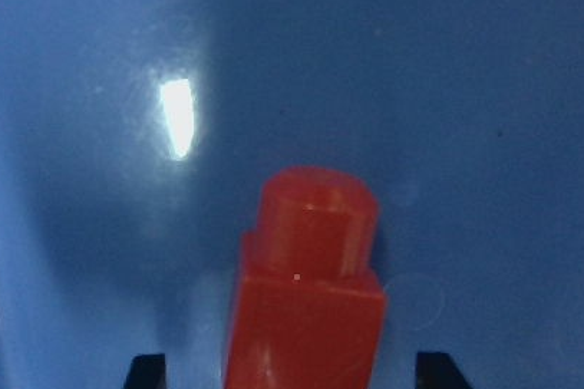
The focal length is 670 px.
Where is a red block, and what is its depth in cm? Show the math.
Location: (312, 300)
Edge pixels: (236, 299), (381, 318)
Size in pixels = √((381 - 236)² + (318 - 299)²) = 146 px
Actual size ≈ 3.1 cm
Depth = focal length × actual size / size in pixels = 670 × 3.1 / 146 = 14.2 cm
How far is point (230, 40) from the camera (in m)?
0.160
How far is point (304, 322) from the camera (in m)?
0.144
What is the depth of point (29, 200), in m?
0.168
